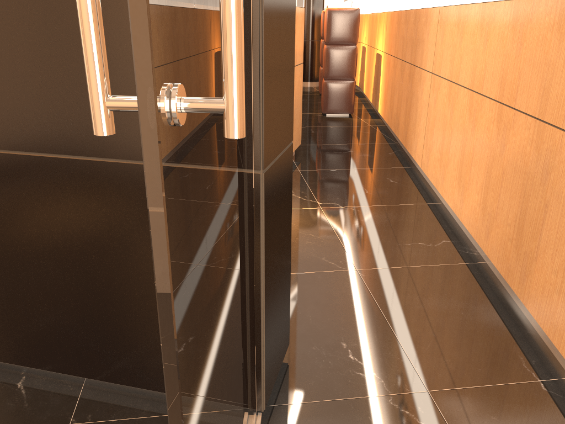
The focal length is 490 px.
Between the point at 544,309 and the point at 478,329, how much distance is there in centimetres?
31

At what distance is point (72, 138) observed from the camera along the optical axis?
1510 millimetres

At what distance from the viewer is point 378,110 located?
7.13m

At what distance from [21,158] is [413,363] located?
1681mm

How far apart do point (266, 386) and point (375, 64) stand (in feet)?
21.9

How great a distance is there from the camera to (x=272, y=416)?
5.83ft

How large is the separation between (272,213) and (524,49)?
5.40 ft

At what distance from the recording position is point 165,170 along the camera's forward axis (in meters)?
0.51

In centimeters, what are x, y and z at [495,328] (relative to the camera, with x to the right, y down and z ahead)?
(100, 55, 230)

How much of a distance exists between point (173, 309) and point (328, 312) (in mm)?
1916

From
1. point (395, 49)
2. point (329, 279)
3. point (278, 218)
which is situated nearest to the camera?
point (278, 218)

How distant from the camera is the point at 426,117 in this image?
4267 mm

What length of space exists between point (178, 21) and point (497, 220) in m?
2.47

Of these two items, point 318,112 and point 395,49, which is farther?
point 318,112

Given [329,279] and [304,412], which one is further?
[329,279]

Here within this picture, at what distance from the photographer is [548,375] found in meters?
2.00

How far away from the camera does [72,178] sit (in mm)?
1562

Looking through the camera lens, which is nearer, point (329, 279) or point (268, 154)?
point (268, 154)

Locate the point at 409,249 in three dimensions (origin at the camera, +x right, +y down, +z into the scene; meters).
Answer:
(0.80, 0.24, 3.09)

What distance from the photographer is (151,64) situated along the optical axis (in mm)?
464

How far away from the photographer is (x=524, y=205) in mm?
2317

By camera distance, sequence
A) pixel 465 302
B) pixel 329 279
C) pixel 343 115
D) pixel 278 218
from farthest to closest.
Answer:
1. pixel 343 115
2. pixel 329 279
3. pixel 465 302
4. pixel 278 218

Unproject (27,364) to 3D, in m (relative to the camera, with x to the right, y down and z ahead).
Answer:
(-1.00, 0.60, 1.92)
